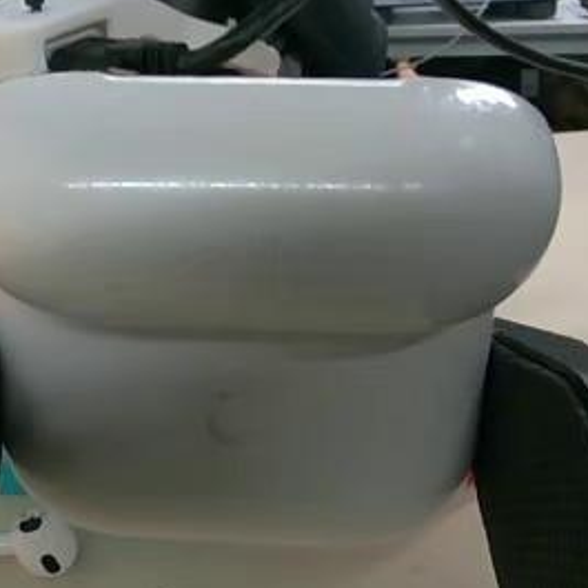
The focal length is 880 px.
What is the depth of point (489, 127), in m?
0.08
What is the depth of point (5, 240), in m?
0.08
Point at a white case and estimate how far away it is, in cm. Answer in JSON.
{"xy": [254, 316], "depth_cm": 7.8}
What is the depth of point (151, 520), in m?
0.09
